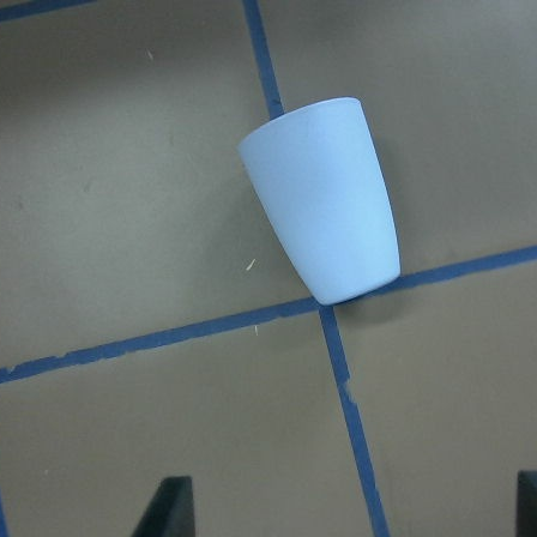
Input: Please estimate the fingertips' distance from the cup. In cm, please. Format: JSON
Output: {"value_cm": 18.9}
